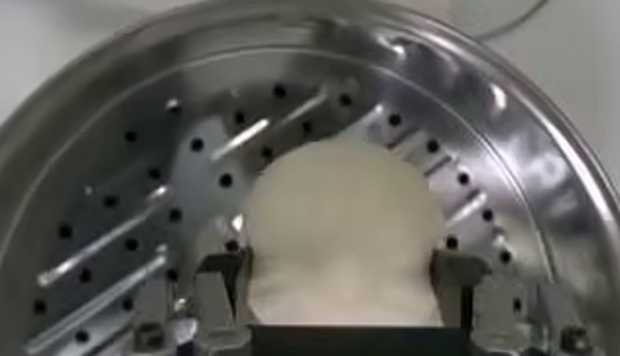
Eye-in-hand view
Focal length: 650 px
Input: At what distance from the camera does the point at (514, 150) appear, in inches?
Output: 12.1 in
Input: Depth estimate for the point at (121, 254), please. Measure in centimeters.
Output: 31.4 cm
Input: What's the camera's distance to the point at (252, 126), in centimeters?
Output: 32.8 cm
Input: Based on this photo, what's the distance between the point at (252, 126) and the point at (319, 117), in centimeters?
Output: 3.4 cm
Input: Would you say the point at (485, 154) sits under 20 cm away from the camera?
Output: No
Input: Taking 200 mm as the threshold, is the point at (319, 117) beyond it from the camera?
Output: Yes
